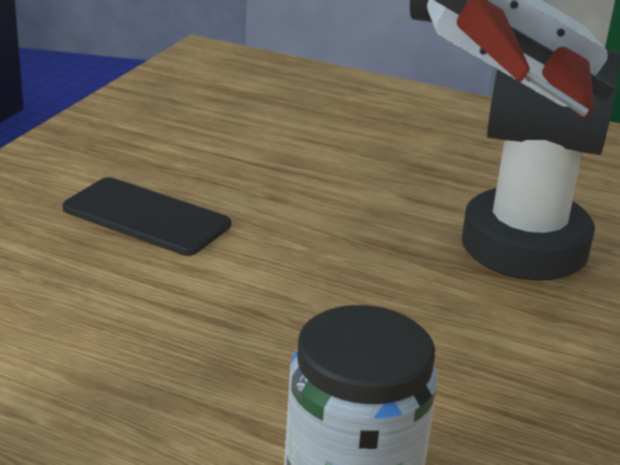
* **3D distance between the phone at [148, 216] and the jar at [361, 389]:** 42 centimeters
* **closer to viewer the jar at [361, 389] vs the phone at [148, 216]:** The jar
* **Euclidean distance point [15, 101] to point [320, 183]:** 193 centimeters
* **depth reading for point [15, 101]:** 276 centimeters
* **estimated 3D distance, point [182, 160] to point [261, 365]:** 33 centimeters
